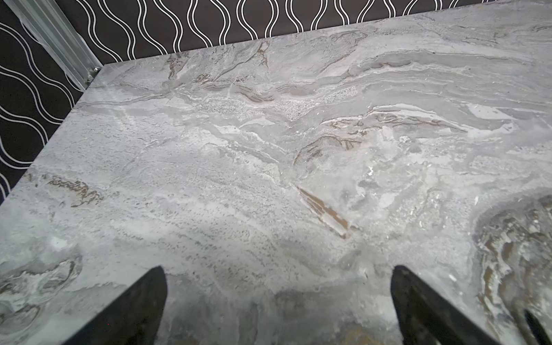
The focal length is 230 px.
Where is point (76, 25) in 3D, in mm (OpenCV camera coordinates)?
(-327, -225, 366)

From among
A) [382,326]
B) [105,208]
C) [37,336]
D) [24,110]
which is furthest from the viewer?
[24,110]

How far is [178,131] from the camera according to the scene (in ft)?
0.834

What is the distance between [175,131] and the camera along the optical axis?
0.256 metres

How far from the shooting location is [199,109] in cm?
27.4

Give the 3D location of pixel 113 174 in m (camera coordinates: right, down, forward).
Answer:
(-0.159, 0.001, 0.230)

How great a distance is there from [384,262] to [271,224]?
80mm

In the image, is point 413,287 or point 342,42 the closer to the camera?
point 413,287

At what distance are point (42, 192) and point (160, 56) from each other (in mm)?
240

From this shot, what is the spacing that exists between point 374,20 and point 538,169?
292mm

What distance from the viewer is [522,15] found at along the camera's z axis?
1.005ft

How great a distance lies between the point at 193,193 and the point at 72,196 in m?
0.118

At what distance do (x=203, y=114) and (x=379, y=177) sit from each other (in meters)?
0.198

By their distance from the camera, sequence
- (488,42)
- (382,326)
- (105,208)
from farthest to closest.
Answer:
(488,42) → (105,208) → (382,326)

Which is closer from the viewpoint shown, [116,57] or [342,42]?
[342,42]

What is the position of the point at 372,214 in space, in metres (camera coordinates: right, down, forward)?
(0.072, 0.028, 0.172)

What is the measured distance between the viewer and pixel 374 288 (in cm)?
14.6

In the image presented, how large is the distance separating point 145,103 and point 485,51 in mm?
432

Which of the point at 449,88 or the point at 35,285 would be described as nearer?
the point at 35,285

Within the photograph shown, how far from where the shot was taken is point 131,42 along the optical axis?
0.390 meters

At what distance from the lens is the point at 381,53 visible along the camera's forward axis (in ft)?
0.965

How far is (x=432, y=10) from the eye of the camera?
376 millimetres

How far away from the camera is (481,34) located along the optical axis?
0.956 feet
